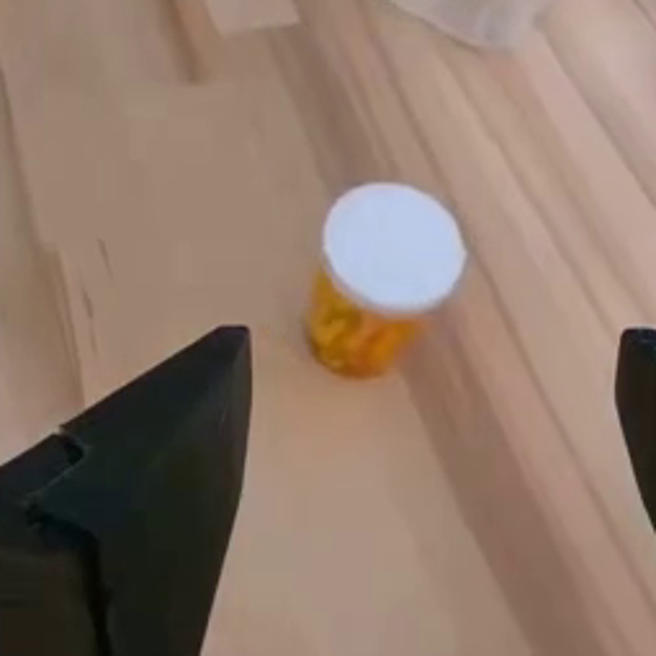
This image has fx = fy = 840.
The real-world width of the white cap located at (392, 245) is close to 4.5 cm.
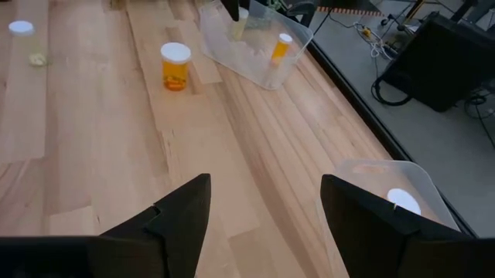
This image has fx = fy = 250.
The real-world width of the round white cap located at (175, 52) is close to 4.4 cm.
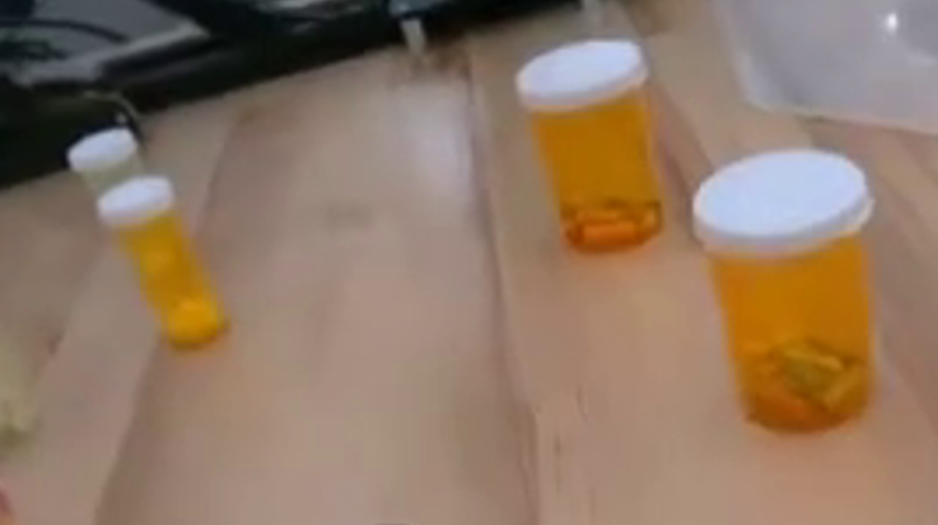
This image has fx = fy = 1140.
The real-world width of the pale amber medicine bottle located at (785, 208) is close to 3.9 cm.
